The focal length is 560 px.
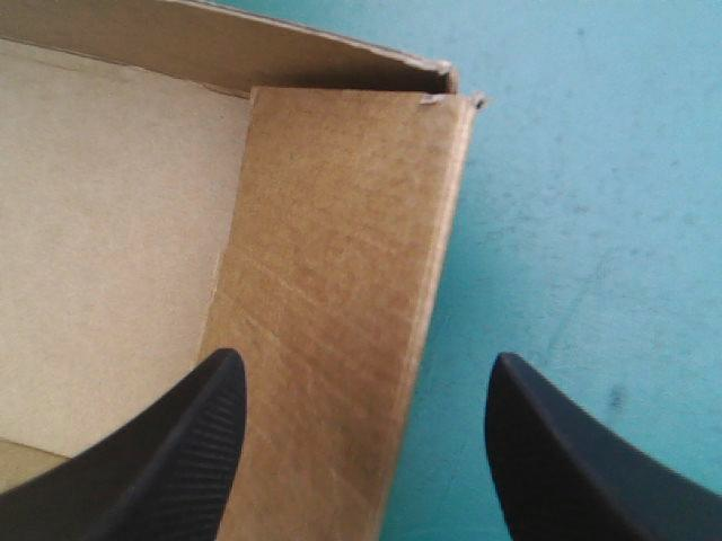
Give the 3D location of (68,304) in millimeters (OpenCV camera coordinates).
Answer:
(-130, 27, 252)

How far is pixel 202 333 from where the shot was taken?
0.804ft

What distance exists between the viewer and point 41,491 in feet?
0.222

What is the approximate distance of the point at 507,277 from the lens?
229 mm

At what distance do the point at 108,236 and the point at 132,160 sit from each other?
3.5 cm

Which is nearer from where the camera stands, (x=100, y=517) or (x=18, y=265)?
(x=100, y=517)

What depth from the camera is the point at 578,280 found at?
8.88 inches

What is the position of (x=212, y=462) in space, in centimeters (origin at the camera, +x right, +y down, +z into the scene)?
(-2.6, 3.9, 9.9)

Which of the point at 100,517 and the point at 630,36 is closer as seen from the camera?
the point at 100,517

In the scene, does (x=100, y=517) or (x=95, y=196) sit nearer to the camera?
(x=100, y=517)

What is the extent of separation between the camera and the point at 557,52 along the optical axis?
22.5 centimetres

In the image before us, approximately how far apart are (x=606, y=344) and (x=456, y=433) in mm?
71

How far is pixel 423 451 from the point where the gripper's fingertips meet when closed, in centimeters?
12.9

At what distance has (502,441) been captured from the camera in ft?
0.357

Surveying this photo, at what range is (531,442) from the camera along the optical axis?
0.095 m

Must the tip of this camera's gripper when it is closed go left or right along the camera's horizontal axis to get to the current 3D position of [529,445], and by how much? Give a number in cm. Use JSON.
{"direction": "right", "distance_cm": 2.8}

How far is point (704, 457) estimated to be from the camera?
0.221 m

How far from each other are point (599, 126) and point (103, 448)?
209 millimetres

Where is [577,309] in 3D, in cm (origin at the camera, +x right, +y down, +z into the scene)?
(8.8, 2.6, 22.6)

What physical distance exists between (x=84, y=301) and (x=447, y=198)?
0.197 metres

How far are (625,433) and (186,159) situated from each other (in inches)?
8.45

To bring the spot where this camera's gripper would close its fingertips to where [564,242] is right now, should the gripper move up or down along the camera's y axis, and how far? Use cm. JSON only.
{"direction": "up", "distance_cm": 3.3}

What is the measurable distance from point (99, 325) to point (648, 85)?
0.251 m

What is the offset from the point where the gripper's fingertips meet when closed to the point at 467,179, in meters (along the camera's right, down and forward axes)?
(0.043, -0.059, 0.108)

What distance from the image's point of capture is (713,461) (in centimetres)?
22.1
